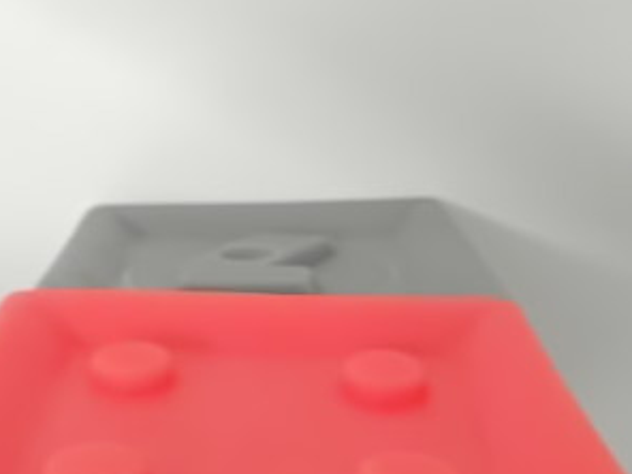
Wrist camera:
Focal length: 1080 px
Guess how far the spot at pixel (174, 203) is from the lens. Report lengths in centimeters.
16.7 cm
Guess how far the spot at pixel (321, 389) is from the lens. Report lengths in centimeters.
9.3 cm
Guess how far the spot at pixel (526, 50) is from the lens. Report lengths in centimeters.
16.3 cm
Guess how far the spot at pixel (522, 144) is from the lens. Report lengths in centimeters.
16.7 cm
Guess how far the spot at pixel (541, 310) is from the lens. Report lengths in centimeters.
17.3 cm
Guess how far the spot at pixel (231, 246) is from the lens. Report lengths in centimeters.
14.6 cm
